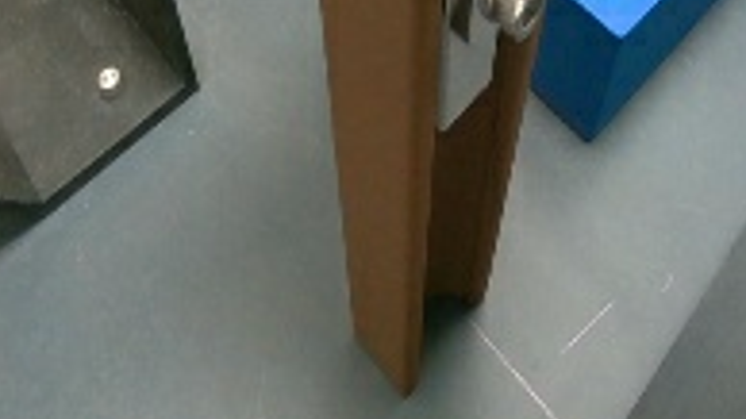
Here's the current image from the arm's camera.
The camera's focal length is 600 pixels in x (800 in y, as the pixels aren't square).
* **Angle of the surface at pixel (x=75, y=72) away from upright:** 89 degrees
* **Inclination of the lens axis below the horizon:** 58 degrees
